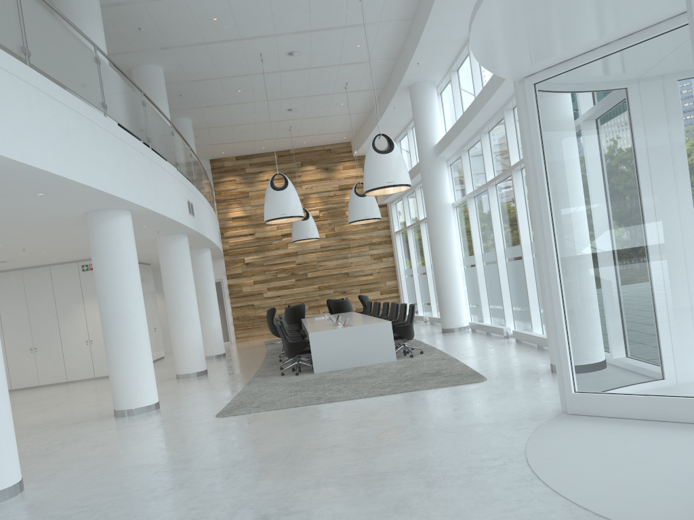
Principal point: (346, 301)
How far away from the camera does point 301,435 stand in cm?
621

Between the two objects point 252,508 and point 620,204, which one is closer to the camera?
point 252,508

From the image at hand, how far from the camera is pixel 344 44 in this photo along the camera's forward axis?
13070 millimetres

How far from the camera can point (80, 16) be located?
8854mm

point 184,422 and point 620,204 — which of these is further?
point 184,422

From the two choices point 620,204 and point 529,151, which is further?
point 529,151

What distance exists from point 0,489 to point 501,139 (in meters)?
9.96

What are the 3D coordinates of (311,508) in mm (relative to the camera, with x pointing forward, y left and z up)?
(4086, 242, -1406)

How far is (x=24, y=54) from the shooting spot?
6.30 metres

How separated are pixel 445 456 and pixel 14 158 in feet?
15.9

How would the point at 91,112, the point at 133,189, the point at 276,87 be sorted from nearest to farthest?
the point at 91,112 → the point at 133,189 → the point at 276,87

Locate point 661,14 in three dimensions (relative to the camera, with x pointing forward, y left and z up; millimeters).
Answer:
(4433, -2322, 2119)

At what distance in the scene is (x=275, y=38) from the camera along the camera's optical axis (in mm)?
12276

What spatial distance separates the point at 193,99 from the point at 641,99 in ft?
41.3

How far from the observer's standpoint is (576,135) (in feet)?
17.1

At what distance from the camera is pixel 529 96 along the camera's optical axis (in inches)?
215

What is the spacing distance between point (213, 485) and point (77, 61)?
5.71 metres

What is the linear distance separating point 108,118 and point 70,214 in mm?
1542

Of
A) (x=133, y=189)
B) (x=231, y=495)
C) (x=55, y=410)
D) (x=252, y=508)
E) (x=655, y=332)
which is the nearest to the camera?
(x=252, y=508)

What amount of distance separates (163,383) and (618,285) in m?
9.78

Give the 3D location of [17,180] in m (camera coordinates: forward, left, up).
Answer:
(6.52, 3.58, 1.32)

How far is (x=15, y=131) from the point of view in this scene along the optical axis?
19.1ft

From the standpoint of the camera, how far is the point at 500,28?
426cm
